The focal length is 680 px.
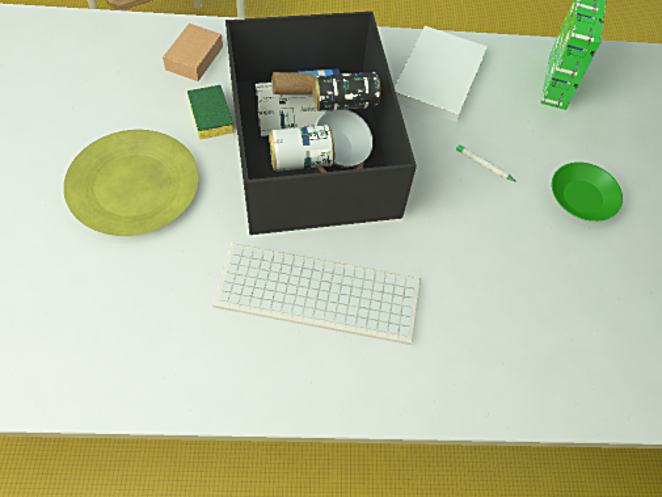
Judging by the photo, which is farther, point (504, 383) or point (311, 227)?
point (311, 227)

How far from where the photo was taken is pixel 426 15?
266.6 centimetres

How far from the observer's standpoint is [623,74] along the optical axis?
1574 millimetres

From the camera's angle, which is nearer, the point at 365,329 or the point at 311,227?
the point at 365,329

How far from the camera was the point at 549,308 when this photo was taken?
1254 mm

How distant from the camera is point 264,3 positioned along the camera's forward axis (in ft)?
8.68

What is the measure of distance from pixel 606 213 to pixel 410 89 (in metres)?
0.48

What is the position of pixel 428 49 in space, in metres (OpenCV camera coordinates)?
(0.222, -0.456, 1.541)

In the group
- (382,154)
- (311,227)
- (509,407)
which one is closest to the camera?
(509,407)

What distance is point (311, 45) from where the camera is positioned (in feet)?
4.70

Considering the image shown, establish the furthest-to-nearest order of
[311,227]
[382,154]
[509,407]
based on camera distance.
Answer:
[382,154], [311,227], [509,407]

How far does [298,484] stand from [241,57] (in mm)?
1058

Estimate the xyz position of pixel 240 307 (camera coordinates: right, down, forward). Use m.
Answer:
(-0.159, 0.103, 1.207)

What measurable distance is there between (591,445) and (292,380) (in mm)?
515

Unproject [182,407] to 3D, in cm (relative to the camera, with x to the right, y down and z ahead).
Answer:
(-24.1, 25.9, 112.8)

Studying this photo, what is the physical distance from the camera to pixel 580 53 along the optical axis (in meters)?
1.37

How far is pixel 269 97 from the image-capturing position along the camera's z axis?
1352mm

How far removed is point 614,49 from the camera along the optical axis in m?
1.61

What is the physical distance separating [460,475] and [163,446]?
0.77 m

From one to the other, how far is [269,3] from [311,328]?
1821mm

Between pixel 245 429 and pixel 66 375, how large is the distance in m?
0.31

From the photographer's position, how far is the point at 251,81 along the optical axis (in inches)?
58.70
